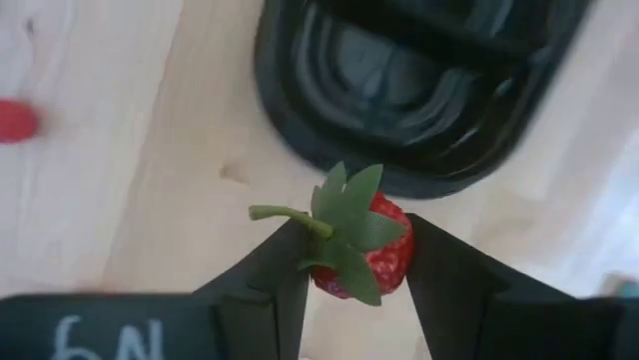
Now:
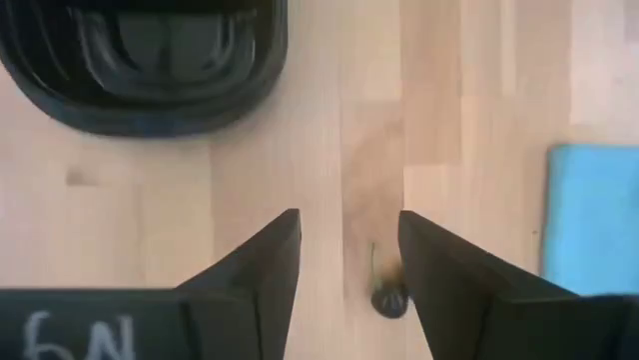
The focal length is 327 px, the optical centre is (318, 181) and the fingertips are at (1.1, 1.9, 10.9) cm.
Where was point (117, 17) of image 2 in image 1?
[343, 28]
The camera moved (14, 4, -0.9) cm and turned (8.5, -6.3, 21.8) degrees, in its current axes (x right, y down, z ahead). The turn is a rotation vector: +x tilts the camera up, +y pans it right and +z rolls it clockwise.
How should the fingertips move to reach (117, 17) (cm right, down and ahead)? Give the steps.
In image 1: (343, 28)
Lens distortion: small
Corrected for the turn = (343, 28) rotated by (-8.5, 6.3, -21.8) degrees = (329, 77)
Shift in x = 329 - 117 = 212 px
Pixels from centre = 329 - 318 = 11 px
Depth = (focal length * move right - pixels from centre * move ahead) / shift = (327 * 14 - 11 * (-0.9)) / 212 = (4578 - (-9.9)) / 212 = 4587.9 / 212 = 21.6 cm
Right of the camera: about -13.4 cm
Down from the camera: about -10.9 cm
From the fingertips = (right, down, depth) - fingertips = (-13.4, -10.9, 21.6) - (1.1, 1.9, 10.9) = (-14.5, -12.8, 10.7) cm
Would the fingertips close on that exact spot? no
